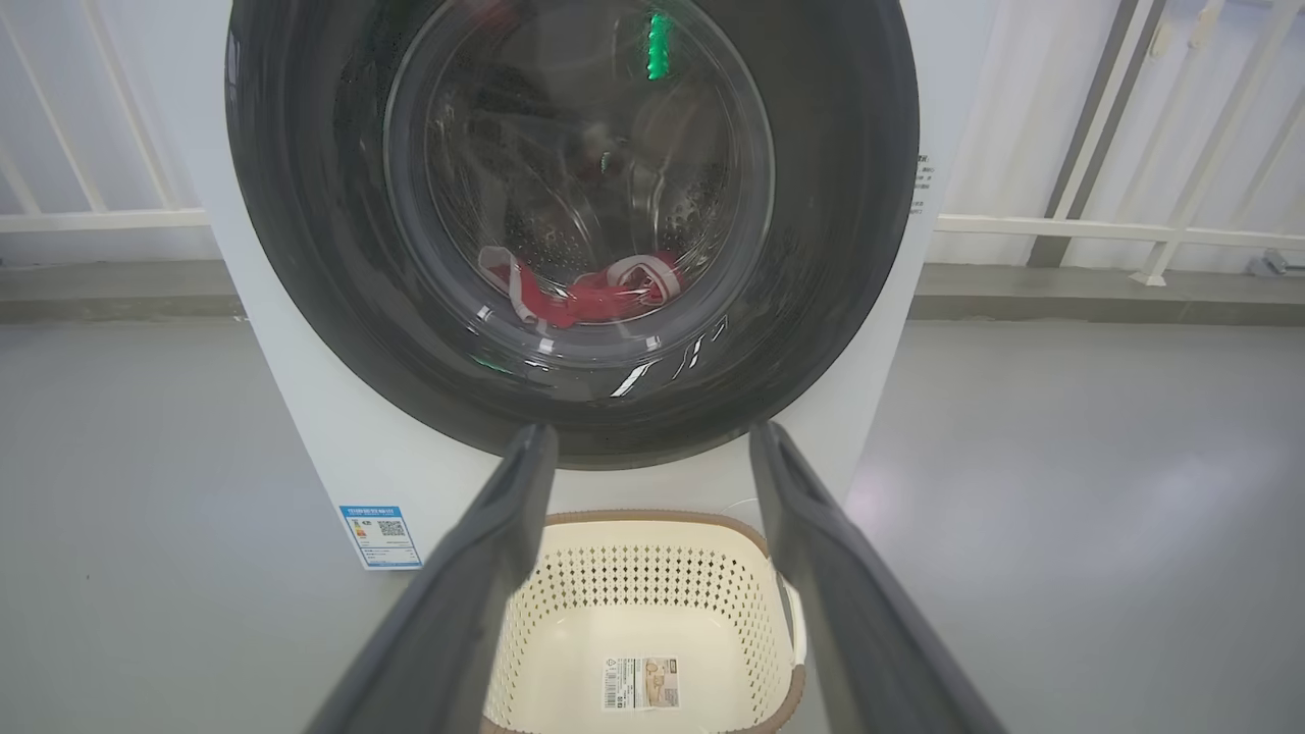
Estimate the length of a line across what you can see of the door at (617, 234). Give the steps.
Actual size ≈ 48.3 cm
Edges: (257, 234), (900, 234)
Size in the image = 900 - 257 = 643 px
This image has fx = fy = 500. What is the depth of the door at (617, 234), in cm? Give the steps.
Depth = focal length * actual size / size in the image = 500 * 48.3 / 643 = 37.6 cm
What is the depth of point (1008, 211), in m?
1.410
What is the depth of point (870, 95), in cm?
32.7
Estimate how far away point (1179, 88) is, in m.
1.195
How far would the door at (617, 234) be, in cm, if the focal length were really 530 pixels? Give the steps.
Depth = focal length * actual size / size in the image = 530 * 48.3 / 643 = 39.8 cm
